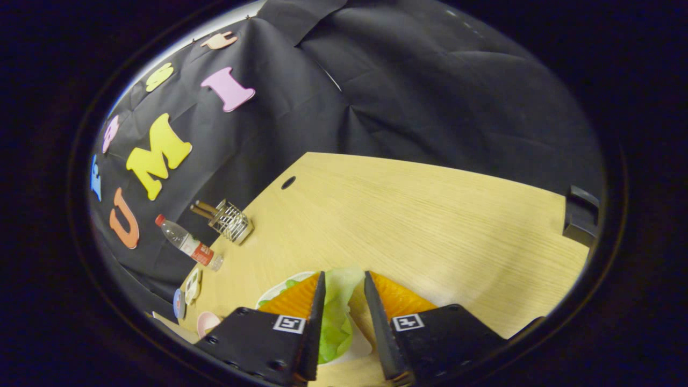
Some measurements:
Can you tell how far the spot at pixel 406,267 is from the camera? 15.2 centimeters
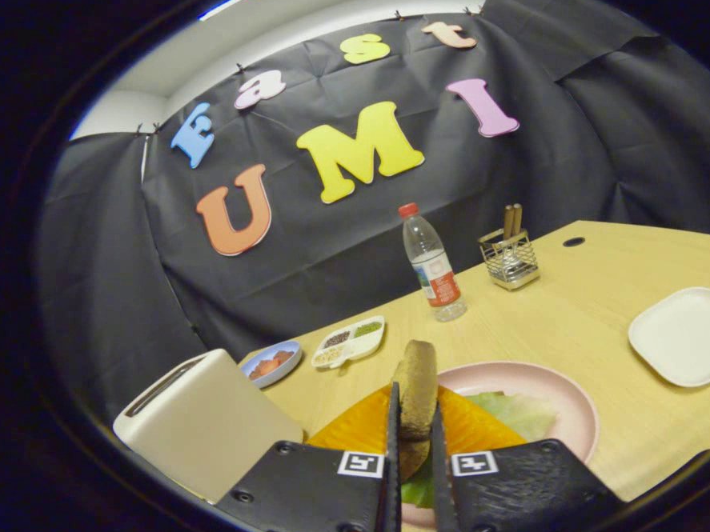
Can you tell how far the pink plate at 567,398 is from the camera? 12.1 centimeters
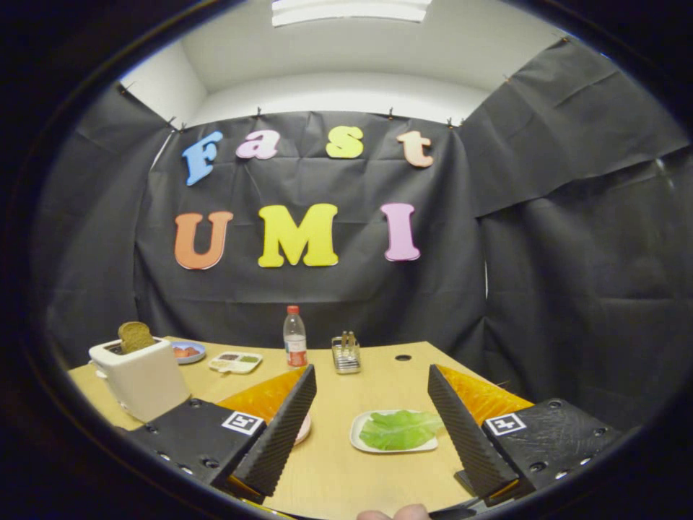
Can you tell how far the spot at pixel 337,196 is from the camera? 106.0 centimeters
